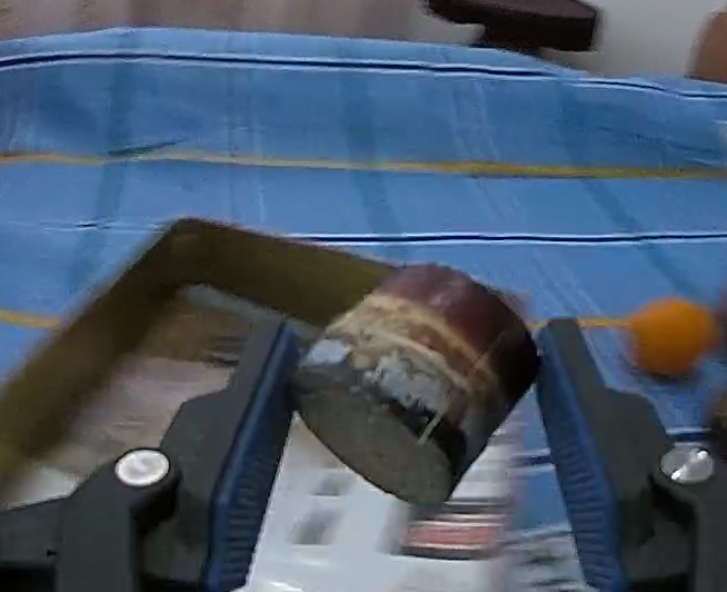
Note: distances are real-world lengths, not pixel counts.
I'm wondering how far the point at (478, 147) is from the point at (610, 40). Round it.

223cm

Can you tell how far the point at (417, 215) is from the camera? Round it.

39cm

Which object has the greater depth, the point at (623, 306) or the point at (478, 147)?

The point at (478, 147)

